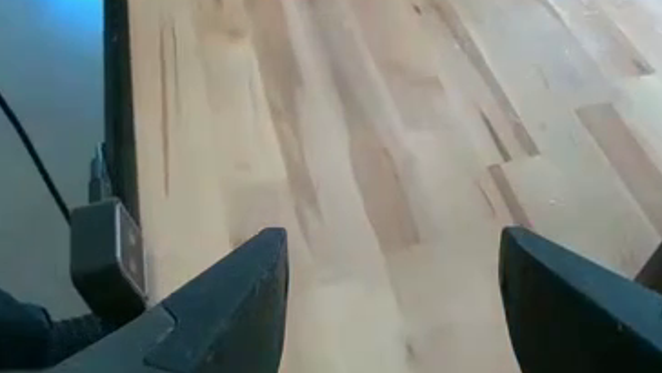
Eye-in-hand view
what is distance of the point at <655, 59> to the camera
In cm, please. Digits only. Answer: 46.7
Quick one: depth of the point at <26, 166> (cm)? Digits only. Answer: 135.1
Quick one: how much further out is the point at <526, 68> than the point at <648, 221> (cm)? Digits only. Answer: 8.3
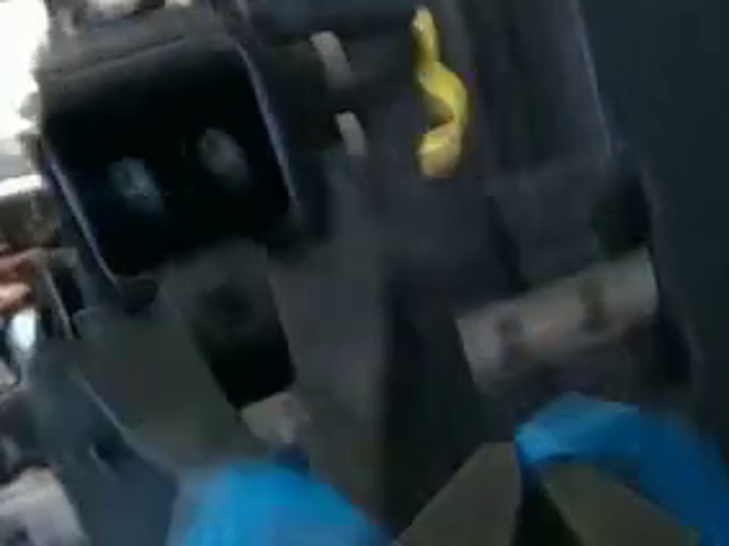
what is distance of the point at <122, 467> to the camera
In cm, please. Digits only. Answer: 15.9
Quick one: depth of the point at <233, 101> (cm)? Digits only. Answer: 18.3
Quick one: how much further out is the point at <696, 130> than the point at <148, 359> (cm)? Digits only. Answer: 44.5
